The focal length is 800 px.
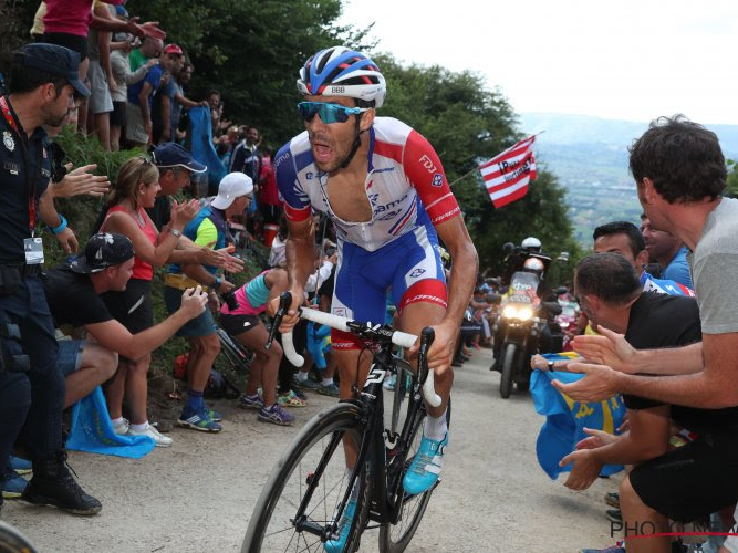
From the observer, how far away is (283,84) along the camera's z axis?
727 inches

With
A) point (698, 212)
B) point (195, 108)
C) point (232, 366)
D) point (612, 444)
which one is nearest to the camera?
point (698, 212)

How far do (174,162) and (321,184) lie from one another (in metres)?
3.06

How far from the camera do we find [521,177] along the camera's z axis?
18830 millimetres

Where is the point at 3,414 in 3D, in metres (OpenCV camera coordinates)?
(-1.81, 0.68, 3.98)

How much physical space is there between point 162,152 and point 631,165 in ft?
15.9

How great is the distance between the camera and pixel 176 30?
14.5 m

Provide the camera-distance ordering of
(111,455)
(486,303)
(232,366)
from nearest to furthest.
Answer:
(111,455) < (232,366) < (486,303)

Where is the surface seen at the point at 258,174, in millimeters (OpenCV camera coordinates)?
(-1952, -1806, 14163)

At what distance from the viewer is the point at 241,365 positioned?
9196 mm

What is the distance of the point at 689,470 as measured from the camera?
3.25 metres

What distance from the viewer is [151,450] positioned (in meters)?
6.25

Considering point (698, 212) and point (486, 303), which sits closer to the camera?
point (698, 212)

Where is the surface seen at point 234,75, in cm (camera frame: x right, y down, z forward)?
(-300, -447, 1785)

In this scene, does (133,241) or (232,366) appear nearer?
(133,241)

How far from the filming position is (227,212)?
8032 mm

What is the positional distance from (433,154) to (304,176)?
727mm

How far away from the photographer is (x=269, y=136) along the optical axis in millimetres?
18302

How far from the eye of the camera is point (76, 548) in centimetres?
425

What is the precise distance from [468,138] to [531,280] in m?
28.8

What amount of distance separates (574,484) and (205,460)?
3279mm

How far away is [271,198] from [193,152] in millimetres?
2328

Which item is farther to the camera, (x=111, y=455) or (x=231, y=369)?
(x=231, y=369)
